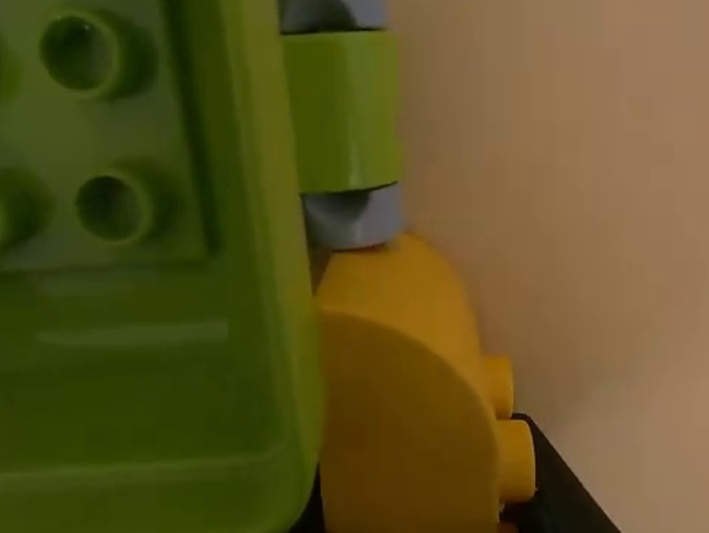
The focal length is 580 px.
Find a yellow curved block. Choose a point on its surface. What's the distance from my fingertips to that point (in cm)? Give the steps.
Where the fingertips would meet: at (430, 451), depth ≈ 9.5 cm
Yellow curved block: at (409, 461), depth ≈ 6.8 cm
Forward = object depth − fingertip depth = 6.8 − 9.5 = -2.7 cm
Right of the fingertips ≈ -0.3 cm
Down from the fingertips ≈ -0.8 cm
Straight-line distance = √(forward² + right² + down²) = √((-2.7)² + (-0.3)² + (-0.8)²) = 2.8 cm
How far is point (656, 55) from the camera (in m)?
0.083
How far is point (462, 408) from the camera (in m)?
0.066
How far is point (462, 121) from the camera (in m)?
0.085
